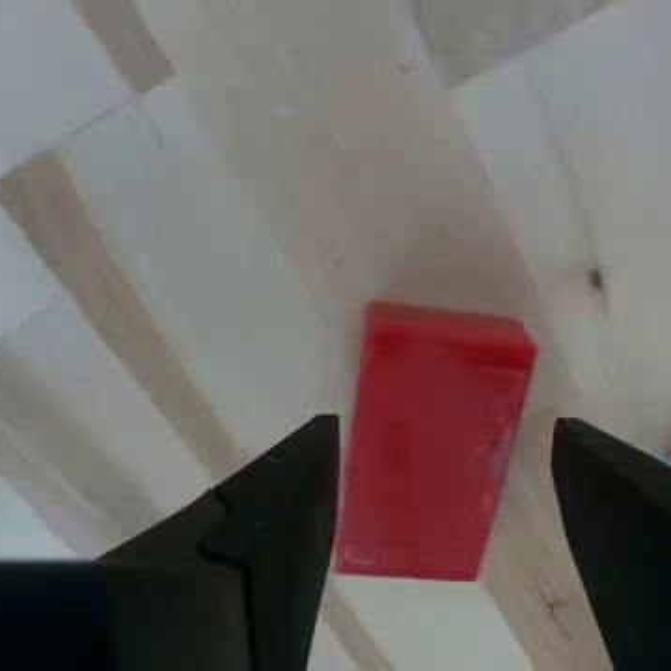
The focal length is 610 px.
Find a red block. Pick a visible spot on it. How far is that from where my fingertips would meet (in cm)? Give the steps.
Where the fingertips would meet: pixel (450, 444), depth ≈ 10.9 cm
Red block: pixel (433, 444), depth ≈ 12.6 cm
Forward = object depth - fingertip depth = 12.6 - 10.9 = 1.7 cm
Right of the fingertips ≈ -0.2 cm
Down from the fingertips ≈ 0.3 cm
Distance = √(forward² + right² + down²) = √(1.7² + (-0.2)² + 0.3²) = 1.7 cm
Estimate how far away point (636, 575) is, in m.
0.077
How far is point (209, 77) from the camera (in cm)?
11.2
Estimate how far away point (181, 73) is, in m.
0.112
